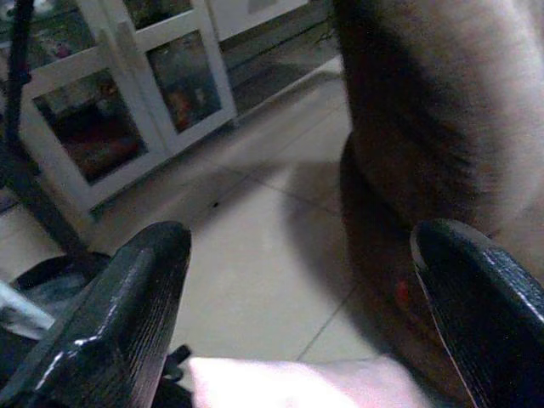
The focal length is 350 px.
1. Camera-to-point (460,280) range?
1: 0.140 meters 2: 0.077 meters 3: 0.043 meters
2
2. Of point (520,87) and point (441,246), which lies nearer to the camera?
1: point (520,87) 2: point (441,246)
2
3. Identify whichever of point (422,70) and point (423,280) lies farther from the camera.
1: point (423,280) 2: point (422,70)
2
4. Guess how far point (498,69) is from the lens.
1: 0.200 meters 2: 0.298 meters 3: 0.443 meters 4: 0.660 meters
2
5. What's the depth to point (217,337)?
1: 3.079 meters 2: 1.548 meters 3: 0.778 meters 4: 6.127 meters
3
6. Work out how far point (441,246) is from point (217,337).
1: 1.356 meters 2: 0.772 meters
2
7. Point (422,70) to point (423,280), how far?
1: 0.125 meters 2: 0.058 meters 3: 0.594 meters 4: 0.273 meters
4
